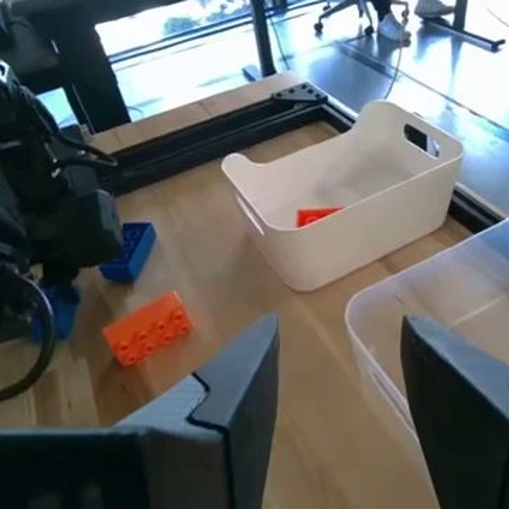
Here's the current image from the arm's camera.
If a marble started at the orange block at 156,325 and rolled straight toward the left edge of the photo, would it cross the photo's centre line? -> no
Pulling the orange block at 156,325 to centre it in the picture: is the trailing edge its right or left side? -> left
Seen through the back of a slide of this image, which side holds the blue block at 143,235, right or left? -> right
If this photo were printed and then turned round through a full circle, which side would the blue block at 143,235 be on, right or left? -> left
